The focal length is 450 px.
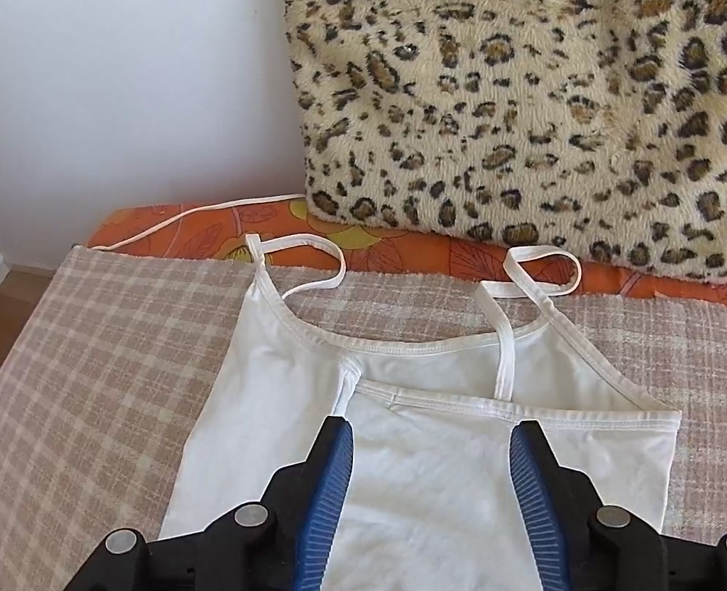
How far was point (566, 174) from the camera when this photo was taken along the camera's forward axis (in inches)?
10.85

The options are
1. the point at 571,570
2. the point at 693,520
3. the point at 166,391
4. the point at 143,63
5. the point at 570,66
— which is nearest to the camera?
the point at 571,570

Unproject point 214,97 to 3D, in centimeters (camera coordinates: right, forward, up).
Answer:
(-17.3, 45.1, 22.1)

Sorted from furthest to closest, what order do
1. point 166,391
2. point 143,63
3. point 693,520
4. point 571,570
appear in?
1. point 143,63
2. point 166,391
3. point 693,520
4. point 571,570

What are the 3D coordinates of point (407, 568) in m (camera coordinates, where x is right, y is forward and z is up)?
(0.017, 0.191, -0.133)

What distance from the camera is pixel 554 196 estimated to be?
0.936ft

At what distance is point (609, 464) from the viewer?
0.631 feet

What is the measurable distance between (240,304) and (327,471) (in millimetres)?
277

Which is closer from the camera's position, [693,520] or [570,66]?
[693,520]

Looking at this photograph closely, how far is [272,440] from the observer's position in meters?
0.253

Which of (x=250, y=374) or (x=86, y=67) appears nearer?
(x=250, y=374)

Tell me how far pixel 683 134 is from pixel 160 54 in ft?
1.690

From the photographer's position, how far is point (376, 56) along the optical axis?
28.7 centimetres

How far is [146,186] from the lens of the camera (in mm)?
620

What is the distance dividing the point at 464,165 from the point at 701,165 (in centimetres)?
16.6

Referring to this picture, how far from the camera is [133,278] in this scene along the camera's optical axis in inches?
16.48

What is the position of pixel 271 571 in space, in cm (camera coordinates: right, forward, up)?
(-1.7, 6.4, -4.5)

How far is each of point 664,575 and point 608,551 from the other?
1.1 centimetres

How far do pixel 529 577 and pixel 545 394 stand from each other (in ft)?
0.355

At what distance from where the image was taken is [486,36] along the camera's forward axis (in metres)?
0.253

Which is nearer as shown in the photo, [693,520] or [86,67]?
[693,520]

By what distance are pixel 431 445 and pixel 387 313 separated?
0.105m

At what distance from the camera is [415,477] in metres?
0.221
